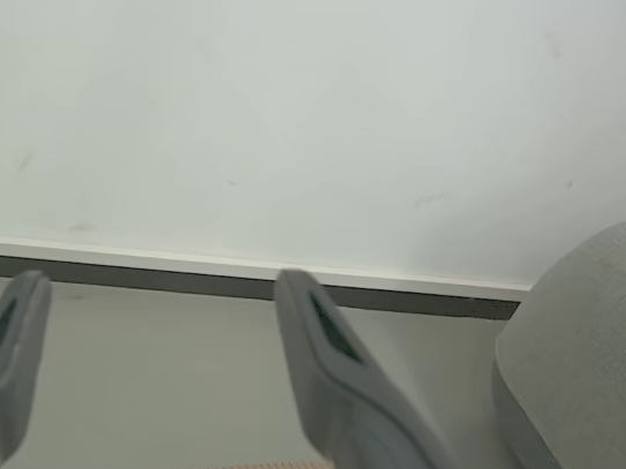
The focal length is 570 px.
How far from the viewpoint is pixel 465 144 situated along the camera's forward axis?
0.833 metres

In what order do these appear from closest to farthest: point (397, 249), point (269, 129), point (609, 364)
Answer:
point (609, 364) → point (269, 129) → point (397, 249)

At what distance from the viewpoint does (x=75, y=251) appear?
2.451 feet

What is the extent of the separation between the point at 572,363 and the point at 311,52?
0.437 metres

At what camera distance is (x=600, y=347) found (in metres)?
0.631

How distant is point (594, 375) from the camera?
632 millimetres

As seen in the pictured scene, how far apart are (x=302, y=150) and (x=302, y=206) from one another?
0.289ft

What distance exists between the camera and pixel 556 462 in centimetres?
66.2

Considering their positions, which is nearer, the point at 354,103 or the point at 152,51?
the point at 152,51

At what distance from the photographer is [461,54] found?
758 mm

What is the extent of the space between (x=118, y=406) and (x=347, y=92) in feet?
1.576

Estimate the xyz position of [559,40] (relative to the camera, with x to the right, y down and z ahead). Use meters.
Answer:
(0.289, -0.234, 0.784)

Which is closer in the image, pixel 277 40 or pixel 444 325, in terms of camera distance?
pixel 277 40

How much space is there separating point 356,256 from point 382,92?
25.3cm

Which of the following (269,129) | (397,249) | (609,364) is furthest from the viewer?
(397,249)

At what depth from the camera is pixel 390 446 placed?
7.5cm

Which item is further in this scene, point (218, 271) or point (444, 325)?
point (444, 325)

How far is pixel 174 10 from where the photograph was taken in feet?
2.054

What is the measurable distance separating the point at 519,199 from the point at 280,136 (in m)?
0.374

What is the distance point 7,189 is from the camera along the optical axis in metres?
0.679

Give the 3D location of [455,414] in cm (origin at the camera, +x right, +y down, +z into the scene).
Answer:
(18.4, 24.2, 82.7)

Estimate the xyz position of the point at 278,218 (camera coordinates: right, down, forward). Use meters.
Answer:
(-0.050, -0.022, 0.822)

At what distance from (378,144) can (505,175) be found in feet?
0.645
